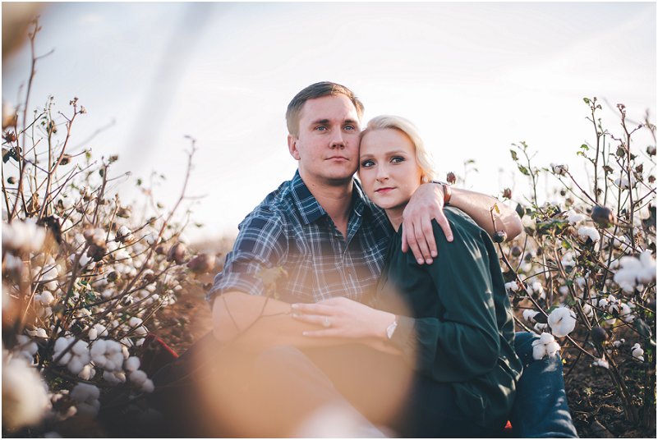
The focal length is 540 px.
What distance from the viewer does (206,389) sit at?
80.2 inches

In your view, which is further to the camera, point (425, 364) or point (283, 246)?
point (283, 246)

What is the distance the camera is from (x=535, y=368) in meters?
2.02

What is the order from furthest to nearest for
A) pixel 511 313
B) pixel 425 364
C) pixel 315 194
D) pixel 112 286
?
pixel 112 286
pixel 315 194
pixel 511 313
pixel 425 364

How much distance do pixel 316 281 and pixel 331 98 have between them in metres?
0.91

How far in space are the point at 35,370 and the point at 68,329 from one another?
662mm

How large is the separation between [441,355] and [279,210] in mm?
965

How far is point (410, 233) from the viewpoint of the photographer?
1878mm

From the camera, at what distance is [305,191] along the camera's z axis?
2484 millimetres

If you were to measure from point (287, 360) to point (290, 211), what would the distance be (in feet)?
2.66

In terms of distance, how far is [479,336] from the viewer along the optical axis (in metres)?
1.70

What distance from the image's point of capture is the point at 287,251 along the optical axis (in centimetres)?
229

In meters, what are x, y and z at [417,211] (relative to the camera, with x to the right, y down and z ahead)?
(0.32, -0.03, 1.92)

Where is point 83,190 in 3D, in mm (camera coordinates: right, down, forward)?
(-1219, -145, 2656)

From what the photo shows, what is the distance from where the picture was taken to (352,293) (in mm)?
2311

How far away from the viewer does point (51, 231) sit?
65.3 inches

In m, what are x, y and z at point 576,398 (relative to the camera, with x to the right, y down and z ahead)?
(1.19, 0.86, 2.58)

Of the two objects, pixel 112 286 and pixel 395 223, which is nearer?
pixel 395 223

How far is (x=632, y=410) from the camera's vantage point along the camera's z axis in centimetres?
223

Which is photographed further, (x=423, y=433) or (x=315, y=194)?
(x=315, y=194)

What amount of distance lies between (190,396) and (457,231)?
1165mm

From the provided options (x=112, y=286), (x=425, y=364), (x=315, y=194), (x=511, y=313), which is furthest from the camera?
(x=112, y=286)

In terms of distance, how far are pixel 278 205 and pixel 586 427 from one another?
1.64 metres
